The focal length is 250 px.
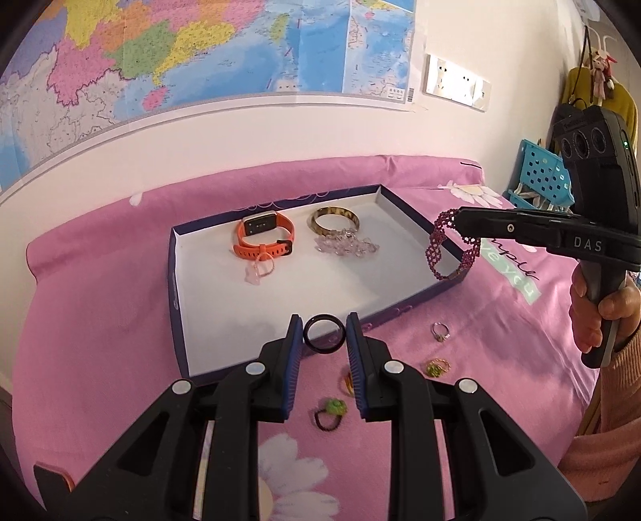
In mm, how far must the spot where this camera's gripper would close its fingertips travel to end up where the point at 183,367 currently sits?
103

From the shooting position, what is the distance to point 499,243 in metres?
0.326

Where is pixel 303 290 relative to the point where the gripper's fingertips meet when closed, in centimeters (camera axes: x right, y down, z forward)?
(-1.9, -0.4, 10.4)

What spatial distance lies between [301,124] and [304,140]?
0.027 meters

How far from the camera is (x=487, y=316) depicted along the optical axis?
221 mm

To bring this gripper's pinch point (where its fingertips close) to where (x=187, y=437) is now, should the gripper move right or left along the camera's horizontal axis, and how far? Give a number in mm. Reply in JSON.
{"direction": "left", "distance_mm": 38}

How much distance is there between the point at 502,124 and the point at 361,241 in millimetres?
671

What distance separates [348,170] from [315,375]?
0.332 metres

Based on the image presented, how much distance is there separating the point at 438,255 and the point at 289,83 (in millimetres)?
302

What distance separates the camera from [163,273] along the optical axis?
23.2 cm

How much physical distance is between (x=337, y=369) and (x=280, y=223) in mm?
184

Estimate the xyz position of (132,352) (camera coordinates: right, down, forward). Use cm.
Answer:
(-17.1, 8.5, 16.0)

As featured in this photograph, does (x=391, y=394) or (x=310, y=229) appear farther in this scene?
(x=310, y=229)

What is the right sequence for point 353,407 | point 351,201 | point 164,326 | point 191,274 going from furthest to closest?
1. point 351,201
2. point 191,274
3. point 164,326
4. point 353,407

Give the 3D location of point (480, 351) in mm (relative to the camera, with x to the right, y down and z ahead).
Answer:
(153, 90, 191)

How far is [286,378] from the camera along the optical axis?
76 mm

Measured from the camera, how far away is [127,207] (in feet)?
0.878

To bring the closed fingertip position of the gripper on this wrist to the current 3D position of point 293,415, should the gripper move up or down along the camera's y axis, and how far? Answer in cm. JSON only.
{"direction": "down", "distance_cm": 7.7}

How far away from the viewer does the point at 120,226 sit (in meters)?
0.268

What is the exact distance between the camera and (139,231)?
28.6cm

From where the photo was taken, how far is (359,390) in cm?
7.3

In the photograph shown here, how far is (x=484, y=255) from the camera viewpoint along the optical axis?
0.300 metres

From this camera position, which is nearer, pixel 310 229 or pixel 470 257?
pixel 470 257

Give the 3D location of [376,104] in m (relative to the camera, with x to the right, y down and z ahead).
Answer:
(0.093, -0.267, 0.359)

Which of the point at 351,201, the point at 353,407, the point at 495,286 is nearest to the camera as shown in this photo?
the point at 353,407

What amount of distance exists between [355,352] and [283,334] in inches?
4.73

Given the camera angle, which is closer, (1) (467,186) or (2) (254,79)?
(2) (254,79)
